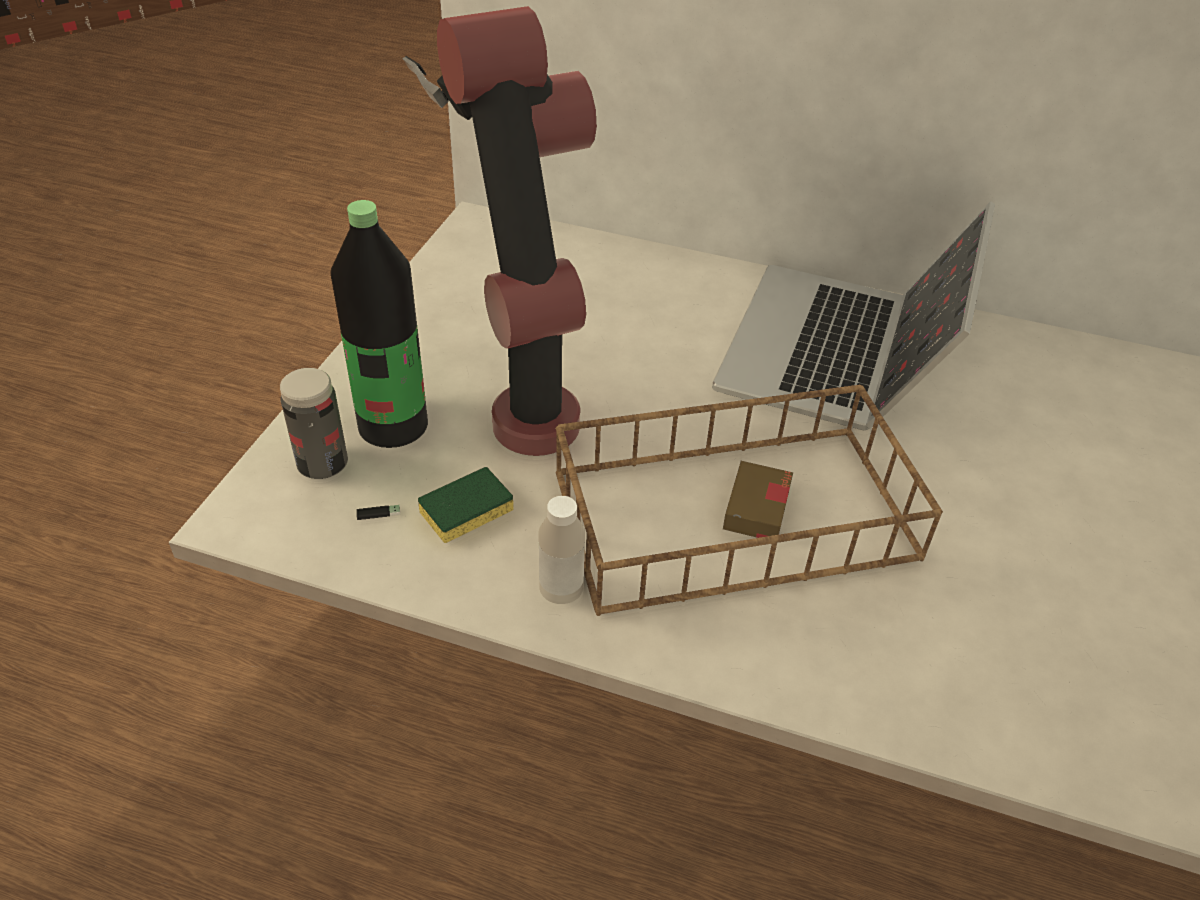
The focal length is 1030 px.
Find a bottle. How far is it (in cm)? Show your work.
Location: (379, 332)
Edge pixels: (340, 329), (415, 317)
Apparent size = sqrt((415 - 340)^2 + (329 - 317)^2) = 76 px
Real size: about 8.5 cm
Depth = focal length * real size / apparent size = 1030 * 8.5 / 76 = 115.2 cm
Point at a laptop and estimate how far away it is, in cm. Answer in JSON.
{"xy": [853, 333], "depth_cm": 145.2}
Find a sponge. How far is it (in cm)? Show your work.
Location: (465, 504)
Edge pixels: (428, 522), (503, 485)
Apparent size = sqrt((503 - 428)^2 + (522 - 485)^2) = 84 px
Real size: about 9.8 cm
Depth = focal length * real size / apparent size = 1030 * 9.8 / 84 = 120.2 cm
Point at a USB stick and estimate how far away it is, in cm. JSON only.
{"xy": [377, 512], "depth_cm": 118.5}
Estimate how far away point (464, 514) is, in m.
1.163
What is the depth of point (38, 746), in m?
1.643
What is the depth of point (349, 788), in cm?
160.8
